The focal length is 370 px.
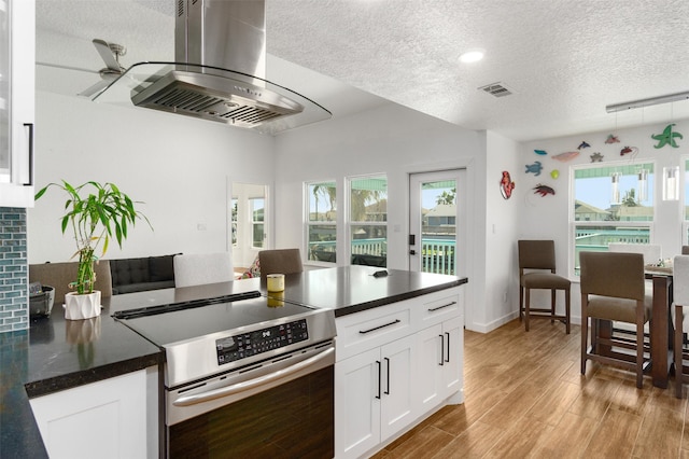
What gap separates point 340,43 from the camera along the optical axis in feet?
7.46

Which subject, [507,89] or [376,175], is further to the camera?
[376,175]

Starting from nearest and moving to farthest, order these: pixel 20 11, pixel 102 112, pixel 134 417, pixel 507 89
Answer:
pixel 20 11, pixel 134 417, pixel 507 89, pixel 102 112

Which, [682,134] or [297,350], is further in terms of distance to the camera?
[682,134]

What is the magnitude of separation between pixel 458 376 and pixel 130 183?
4835mm

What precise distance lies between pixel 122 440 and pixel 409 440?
1.67 m

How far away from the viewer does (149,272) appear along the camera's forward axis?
5180 mm

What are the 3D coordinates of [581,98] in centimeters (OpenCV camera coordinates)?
(209, -115, 329)

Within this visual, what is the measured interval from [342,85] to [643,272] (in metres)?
3.43

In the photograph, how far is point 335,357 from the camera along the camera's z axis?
5.70 feet

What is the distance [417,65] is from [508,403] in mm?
2498

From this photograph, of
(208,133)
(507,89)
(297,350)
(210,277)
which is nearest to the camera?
(297,350)

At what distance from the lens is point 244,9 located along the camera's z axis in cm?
167

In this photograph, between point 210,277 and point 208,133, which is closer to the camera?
point 210,277

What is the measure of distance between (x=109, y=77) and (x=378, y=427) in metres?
3.15

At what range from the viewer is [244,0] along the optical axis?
1673 millimetres

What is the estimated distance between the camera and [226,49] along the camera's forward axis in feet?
5.20

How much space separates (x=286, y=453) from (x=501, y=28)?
94.4 inches

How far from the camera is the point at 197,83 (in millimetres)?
1387

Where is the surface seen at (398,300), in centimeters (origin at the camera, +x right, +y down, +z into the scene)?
(30, 39, 207)

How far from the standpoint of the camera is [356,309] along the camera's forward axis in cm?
183

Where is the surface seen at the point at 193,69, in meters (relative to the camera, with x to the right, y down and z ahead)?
(-0.56, -0.59, 1.38)

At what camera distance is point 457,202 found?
470 cm
